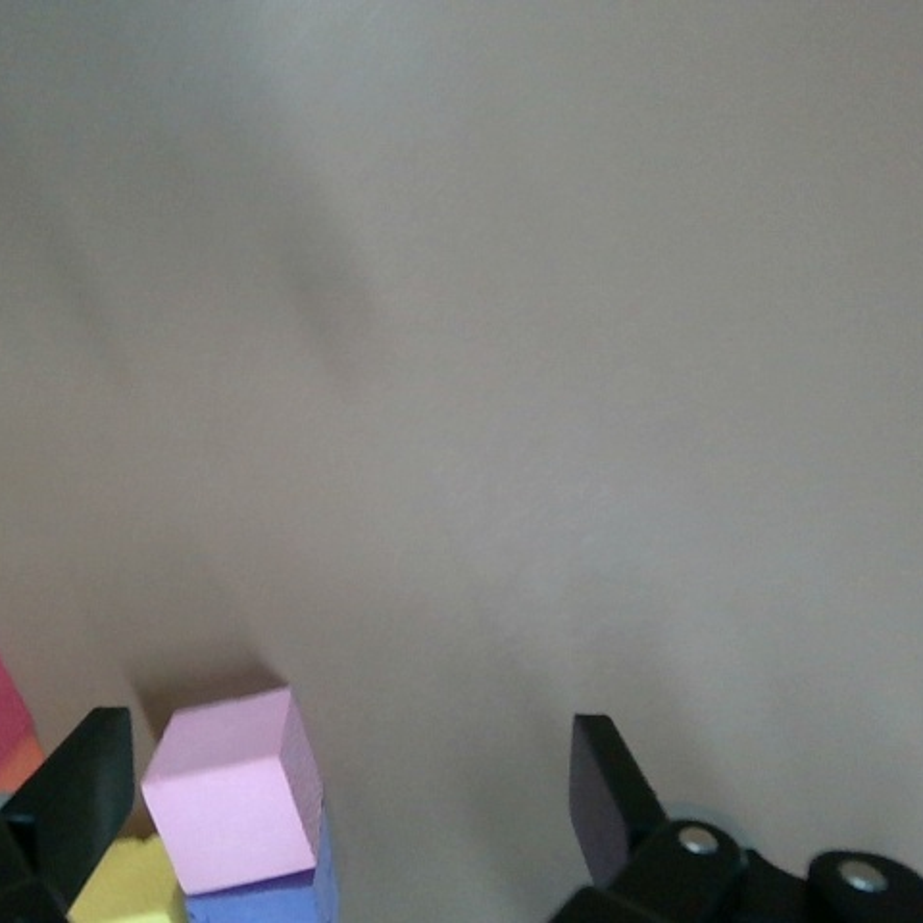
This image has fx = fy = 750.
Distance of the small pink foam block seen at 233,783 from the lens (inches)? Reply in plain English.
In this image, the depth of the small pink foam block seen at 233,783 is roughly 12.6 inches.
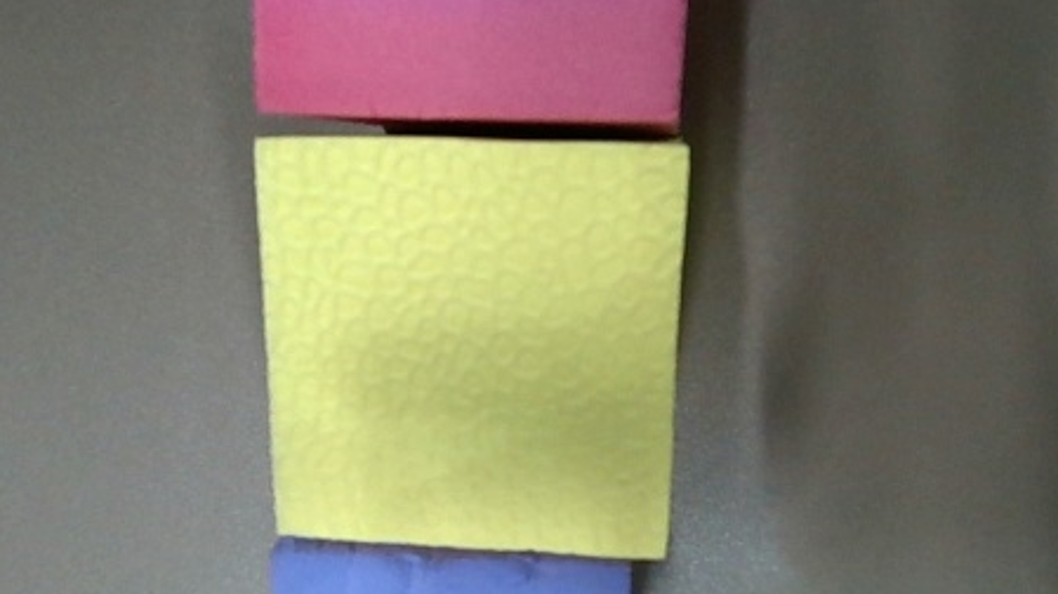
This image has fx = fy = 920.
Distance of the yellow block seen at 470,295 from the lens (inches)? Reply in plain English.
In this image, the depth of the yellow block seen at 470,295 is roughly 5.0 inches.
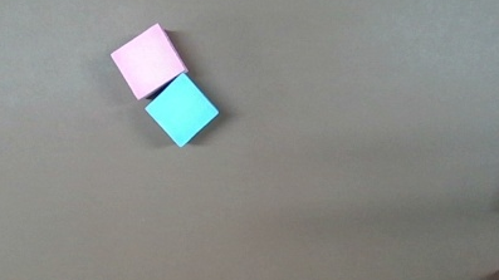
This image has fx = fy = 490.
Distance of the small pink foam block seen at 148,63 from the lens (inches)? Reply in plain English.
In this image, the depth of the small pink foam block seen at 148,63 is roughly 21.3 inches.
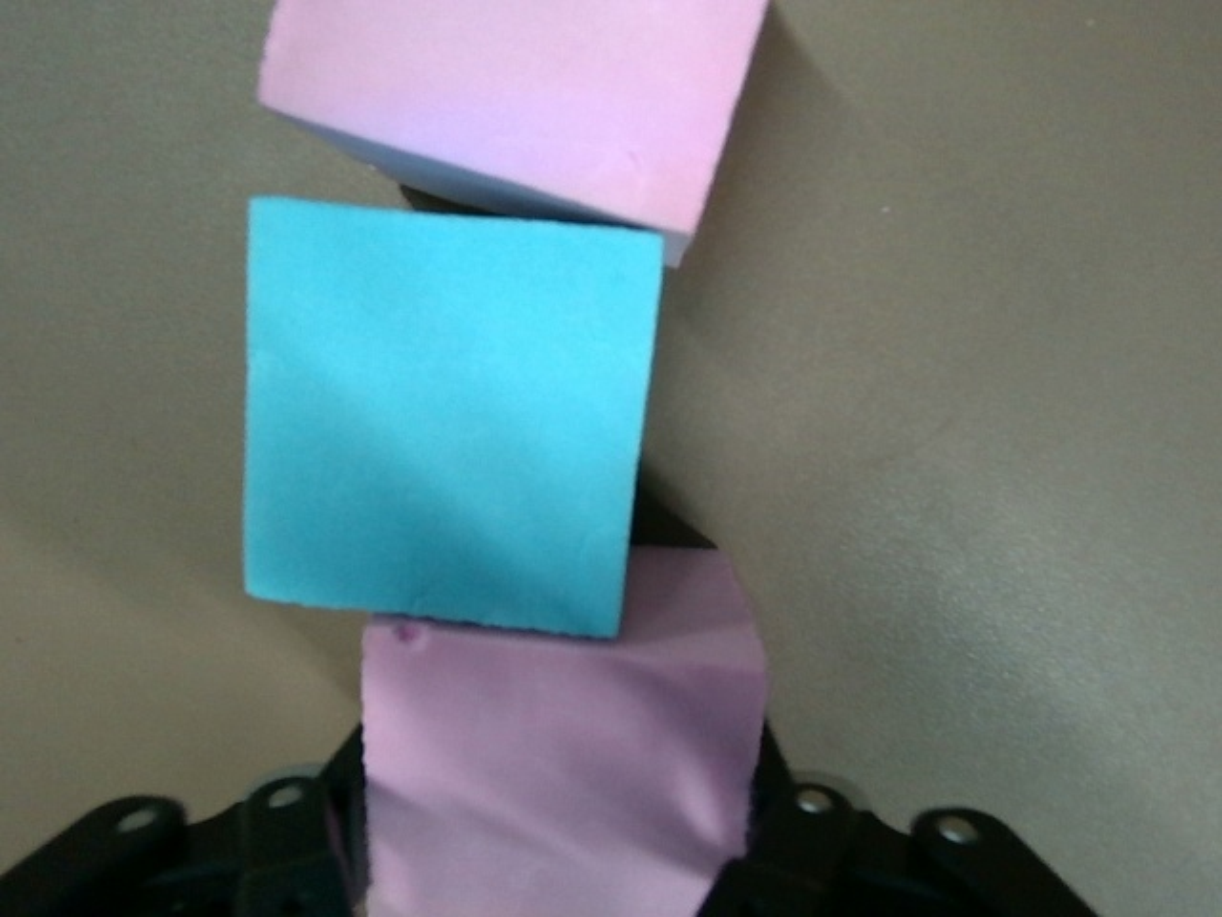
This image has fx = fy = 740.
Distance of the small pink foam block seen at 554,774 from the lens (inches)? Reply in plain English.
In this image, the depth of the small pink foam block seen at 554,774 is roughly 4.6 inches.
